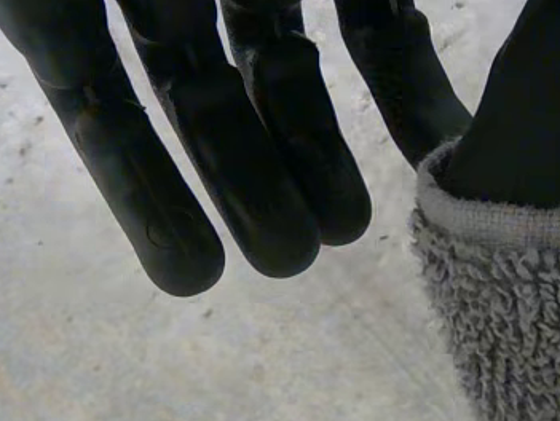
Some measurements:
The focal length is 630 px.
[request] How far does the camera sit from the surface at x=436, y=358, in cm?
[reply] 69.0cm
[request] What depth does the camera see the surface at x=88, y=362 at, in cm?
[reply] 69.0cm
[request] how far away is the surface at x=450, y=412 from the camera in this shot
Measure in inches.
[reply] 26.4in
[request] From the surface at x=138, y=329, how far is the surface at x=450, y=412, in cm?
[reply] 36.1cm
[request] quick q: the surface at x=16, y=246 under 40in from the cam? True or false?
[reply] true
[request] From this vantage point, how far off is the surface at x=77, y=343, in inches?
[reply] 27.4in
